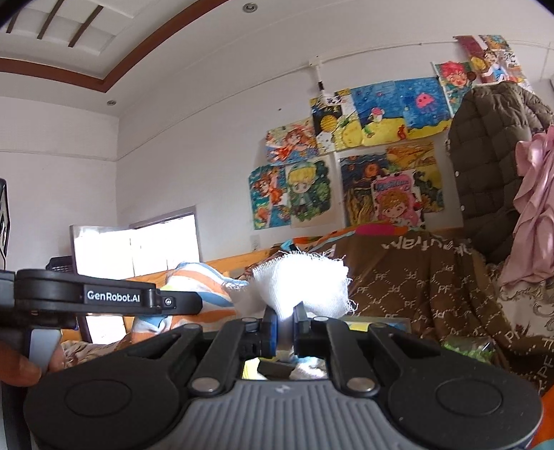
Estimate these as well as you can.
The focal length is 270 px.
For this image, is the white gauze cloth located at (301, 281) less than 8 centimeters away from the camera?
Nope.
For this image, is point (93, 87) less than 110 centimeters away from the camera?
Nope.
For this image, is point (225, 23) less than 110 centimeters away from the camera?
Nope.
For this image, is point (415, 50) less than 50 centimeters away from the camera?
Nope.
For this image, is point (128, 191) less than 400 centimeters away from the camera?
Yep.
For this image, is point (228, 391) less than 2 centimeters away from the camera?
Nope.
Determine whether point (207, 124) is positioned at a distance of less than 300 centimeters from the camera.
Yep.
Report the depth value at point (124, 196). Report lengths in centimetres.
232
